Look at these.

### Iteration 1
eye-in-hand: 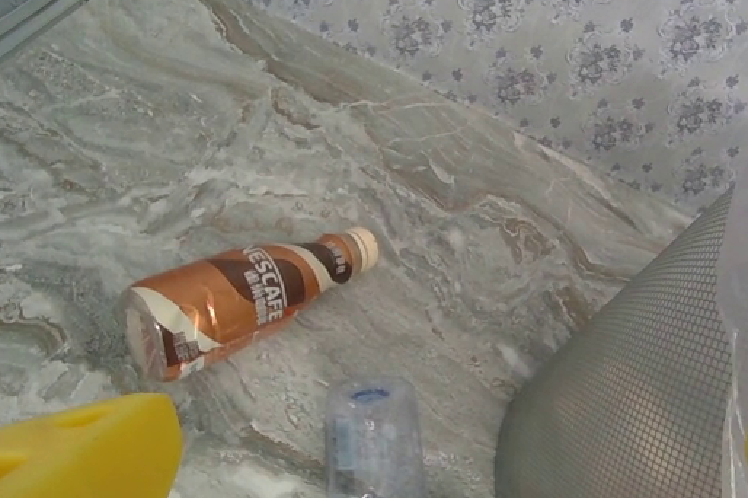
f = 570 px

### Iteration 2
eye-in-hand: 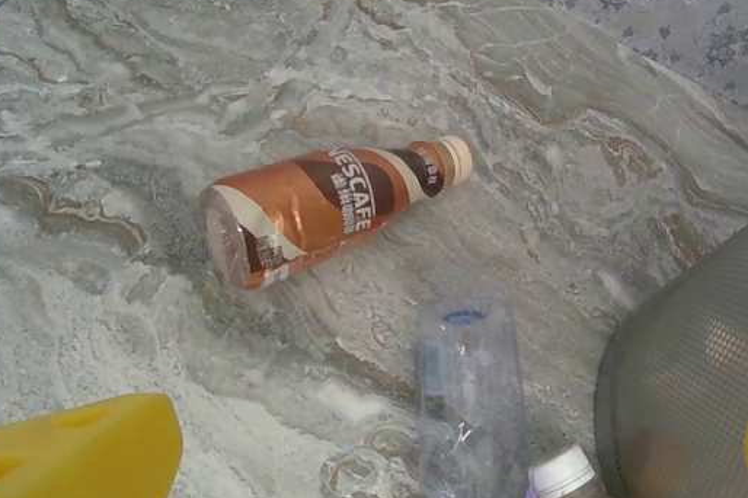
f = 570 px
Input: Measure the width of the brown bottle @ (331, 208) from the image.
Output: About 5.3 cm.
